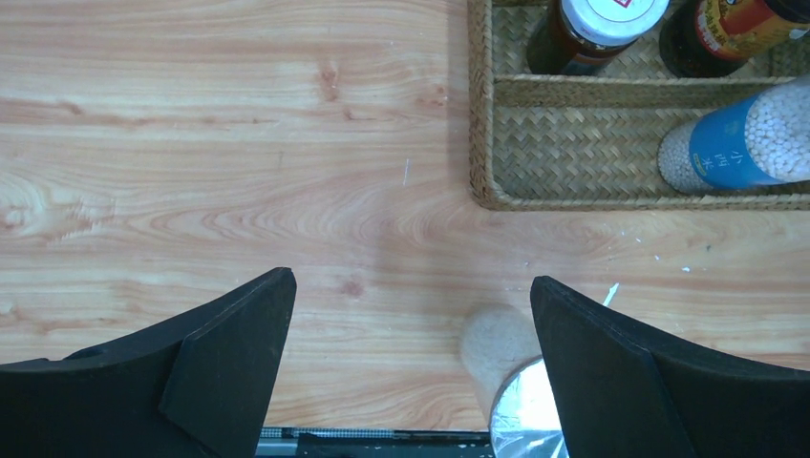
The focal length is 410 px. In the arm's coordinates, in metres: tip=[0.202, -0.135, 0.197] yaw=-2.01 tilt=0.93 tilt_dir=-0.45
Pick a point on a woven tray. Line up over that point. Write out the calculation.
Woven tray: pixel (569, 131)
Spot straight below the gripper: (407, 268)
Offset right in the image ≈ 0.130 m
Offset up in the image ≈ 0.115 m
Image right, in the arm's axes = (cos(yaw), sin(yaw)) = (cos(-2.01), sin(-2.01)) = (-0.425, -0.905)
Image up, in the arm's axes = (-sin(yaw), cos(yaw)) = (0.905, -0.425)
Move = offset right × image right + offset up × image up = 0.130 × (-0.425, -0.905) + 0.115 × (0.905, -0.425) = (0.049, -0.167) m
New position = tip + move = (0.202, -0.135) + (0.049, -0.167) = (0.251, -0.302) m
Length of the move = √(0.049² + (-0.167)²) = 0.174 m
Lined up to begin with (within 0.02 m)? 0.174 ≥ 0.02, so no
